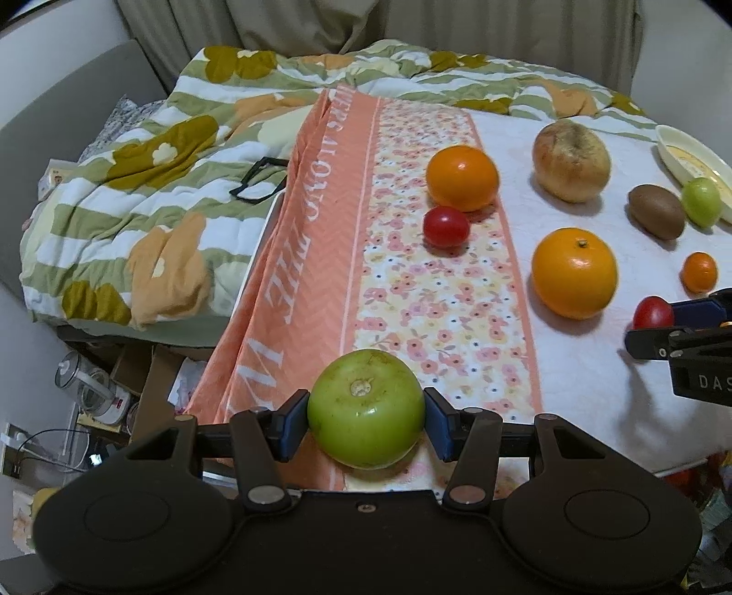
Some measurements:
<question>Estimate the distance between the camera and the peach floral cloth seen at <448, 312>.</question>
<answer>Maybe 0.208m.</answer>
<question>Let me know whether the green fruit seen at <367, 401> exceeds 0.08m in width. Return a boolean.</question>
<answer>False</answer>
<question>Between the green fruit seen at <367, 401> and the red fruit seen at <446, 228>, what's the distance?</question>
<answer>Estimated: 0.141m.</answer>
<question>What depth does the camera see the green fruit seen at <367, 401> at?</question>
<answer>0.126m.</answer>
